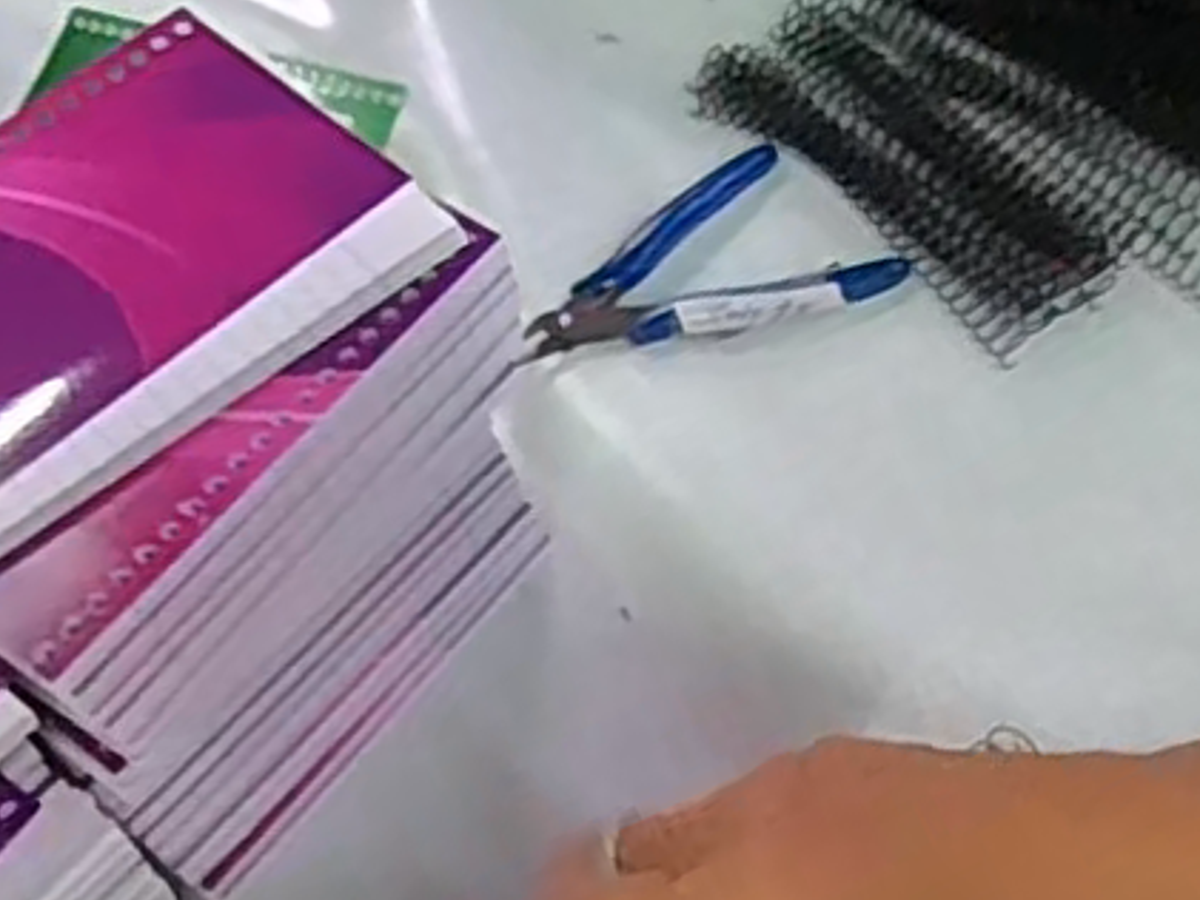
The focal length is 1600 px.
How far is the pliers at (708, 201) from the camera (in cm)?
49.7
